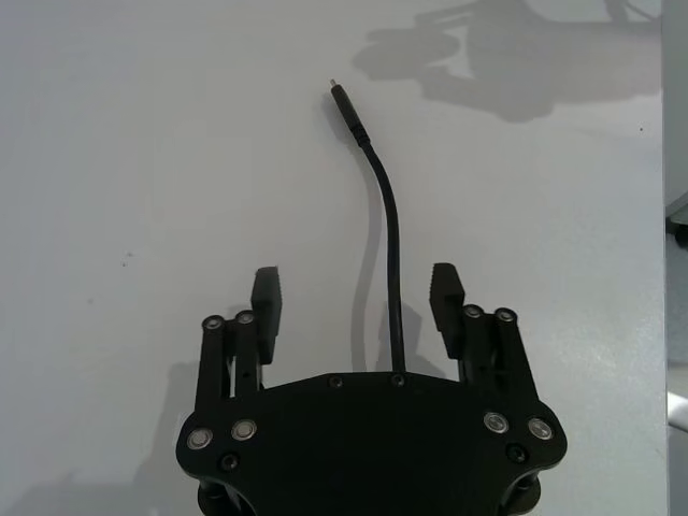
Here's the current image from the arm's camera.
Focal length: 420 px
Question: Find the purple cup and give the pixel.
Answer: I don't see any purple cup in this image.

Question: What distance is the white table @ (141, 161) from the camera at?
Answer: 23.5 cm

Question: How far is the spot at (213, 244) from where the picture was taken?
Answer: 21.5 cm

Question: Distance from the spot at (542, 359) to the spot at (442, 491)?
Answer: 11.7 cm

